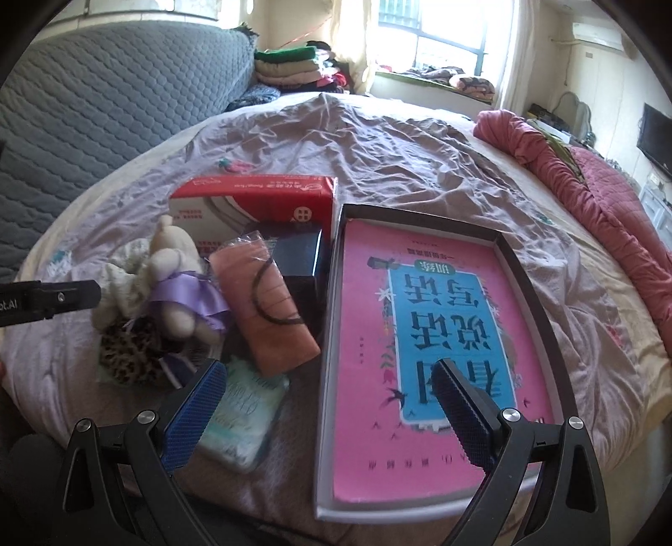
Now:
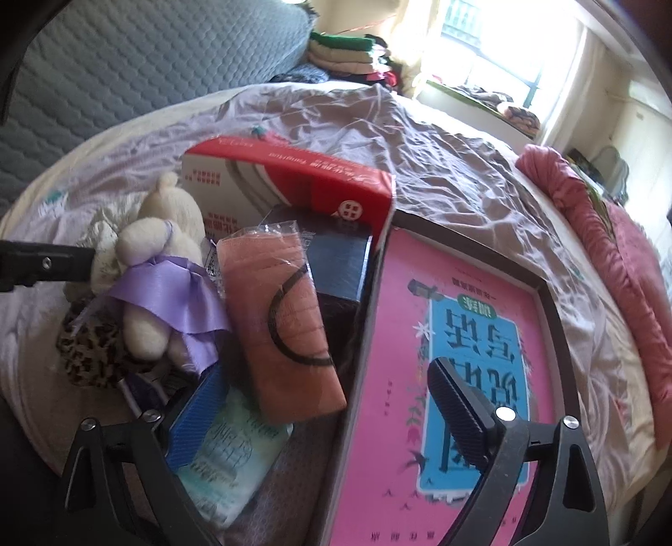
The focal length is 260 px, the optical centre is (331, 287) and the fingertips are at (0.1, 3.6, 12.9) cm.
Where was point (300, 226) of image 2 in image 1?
[266, 234]
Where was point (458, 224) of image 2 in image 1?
[409, 203]
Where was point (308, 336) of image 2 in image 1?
[281, 304]
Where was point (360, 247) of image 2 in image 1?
[313, 239]
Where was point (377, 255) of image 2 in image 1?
[333, 243]
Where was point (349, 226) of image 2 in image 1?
[305, 226]
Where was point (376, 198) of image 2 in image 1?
[320, 200]
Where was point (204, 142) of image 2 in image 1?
[182, 185]
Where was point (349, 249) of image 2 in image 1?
[305, 242]
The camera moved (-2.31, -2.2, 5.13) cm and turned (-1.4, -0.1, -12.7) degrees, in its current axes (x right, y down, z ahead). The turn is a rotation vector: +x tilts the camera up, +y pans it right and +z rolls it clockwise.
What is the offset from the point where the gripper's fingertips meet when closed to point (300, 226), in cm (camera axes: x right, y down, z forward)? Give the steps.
Match in image 1: (266, 234)
Lens distortion: too large to triangulate
Depth by eye ≈ 16.5 cm
Right of the camera = (x - centre x) * depth / focal length = (300 - 331) * 16.5 / 260 = -2.0 cm
Down from the camera = (y - centre y) * depth / focal length = (226 - 287) * 16.5 / 260 = -3.9 cm
Offset = (right, down, depth) - fingertips = (-2.0, -3.9, 16.5) - (0.1, 3.6, 12.9) = (-2.1, -7.5, 3.6) cm
Between the fingers? no
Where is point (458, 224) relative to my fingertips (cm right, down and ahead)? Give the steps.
Match in image 1: (409, 203)
Lens distortion: too large to triangulate
Depth by eye ≈ 29.0 cm
Right of the camera ≈ 15.9 cm
Down from the camera ≈ -7.9 cm
Offset = (right, down, depth) - fingertips = (15.9, -7.9, 29.0) - (0.1, 3.6, 12.9) = (15.8, -11.5, 16.1) cm
Between the fingers? no
